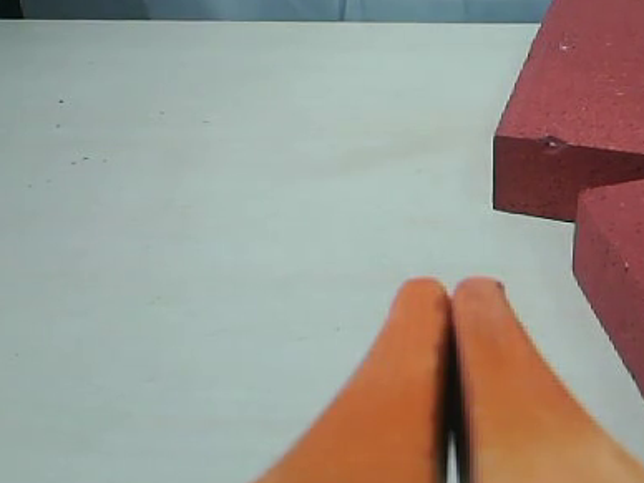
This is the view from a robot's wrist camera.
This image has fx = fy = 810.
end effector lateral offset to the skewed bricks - Right by 0.101 metres.
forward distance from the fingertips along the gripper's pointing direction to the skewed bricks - 0.350 metres.
